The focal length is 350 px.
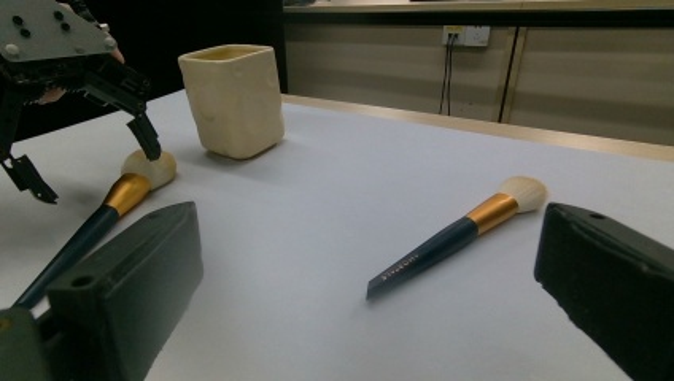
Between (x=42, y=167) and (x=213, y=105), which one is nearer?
(x=213, y=105)

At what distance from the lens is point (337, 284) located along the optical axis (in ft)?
0.729

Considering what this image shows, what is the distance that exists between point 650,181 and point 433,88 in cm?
125.1

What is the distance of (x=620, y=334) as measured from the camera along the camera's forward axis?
6.7 centimetres

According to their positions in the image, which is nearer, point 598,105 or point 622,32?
point 622,32

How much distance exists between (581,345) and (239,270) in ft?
0.670

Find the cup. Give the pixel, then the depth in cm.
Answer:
[234,99], 34.4 cm

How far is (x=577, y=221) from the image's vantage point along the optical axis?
76 mm

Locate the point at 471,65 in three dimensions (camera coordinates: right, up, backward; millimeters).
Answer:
(535, 493, -1363)

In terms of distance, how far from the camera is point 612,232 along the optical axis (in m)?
0.071

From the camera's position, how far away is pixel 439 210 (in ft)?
0.936

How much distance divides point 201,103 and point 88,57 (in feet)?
0.350

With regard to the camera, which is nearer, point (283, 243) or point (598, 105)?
point (283, 243)

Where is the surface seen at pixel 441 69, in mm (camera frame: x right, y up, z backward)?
(431, 498, -1415)

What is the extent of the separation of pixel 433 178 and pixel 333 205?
0.102 meters

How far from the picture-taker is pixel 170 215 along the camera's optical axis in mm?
78

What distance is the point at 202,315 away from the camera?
0.681ft

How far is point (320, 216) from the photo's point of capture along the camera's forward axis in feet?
0.939
